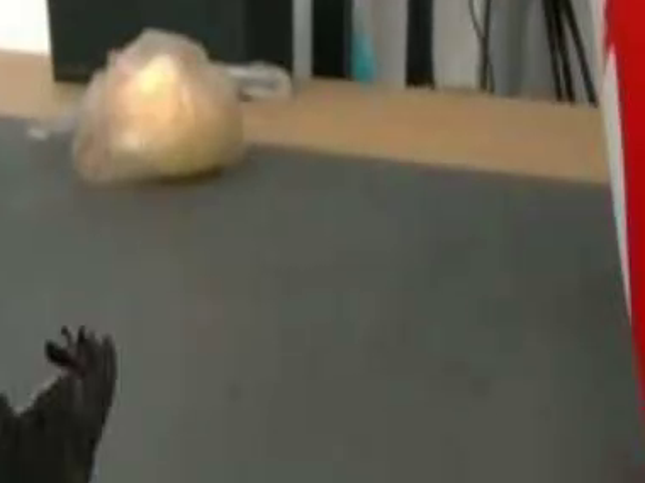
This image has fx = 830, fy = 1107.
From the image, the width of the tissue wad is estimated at 10 cm.
